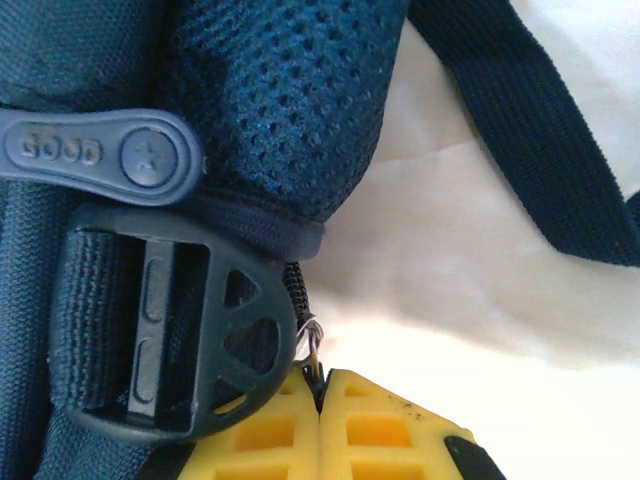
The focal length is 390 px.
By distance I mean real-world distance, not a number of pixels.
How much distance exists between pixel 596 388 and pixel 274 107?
12.0 centimetres

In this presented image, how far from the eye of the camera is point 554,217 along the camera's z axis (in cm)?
11.5

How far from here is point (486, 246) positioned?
0.123 metres

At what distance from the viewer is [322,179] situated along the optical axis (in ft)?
0.217

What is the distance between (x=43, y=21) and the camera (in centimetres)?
5.3

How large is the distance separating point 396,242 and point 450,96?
0.050m

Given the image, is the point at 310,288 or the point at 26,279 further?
the point at 310,288

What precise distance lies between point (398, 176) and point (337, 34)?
0.244 feet

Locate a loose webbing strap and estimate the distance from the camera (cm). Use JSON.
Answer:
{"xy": [531, 130], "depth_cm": 11.3}

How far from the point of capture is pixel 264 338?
63 millimetres

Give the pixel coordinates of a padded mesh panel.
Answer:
(290, 89)

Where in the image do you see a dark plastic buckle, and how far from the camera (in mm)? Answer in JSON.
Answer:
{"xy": [171, 340], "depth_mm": 57}

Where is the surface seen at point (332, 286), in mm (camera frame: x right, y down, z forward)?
(4, 15, 138)

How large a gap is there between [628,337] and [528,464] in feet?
0.158

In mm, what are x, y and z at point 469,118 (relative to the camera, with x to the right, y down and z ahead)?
(48, -40, 125)

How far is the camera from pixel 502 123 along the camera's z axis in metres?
0.116

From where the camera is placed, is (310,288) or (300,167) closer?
(300,167)

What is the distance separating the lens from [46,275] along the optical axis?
0.057 metres

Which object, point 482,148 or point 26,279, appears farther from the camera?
point 482,148

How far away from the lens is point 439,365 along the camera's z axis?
12.8cm
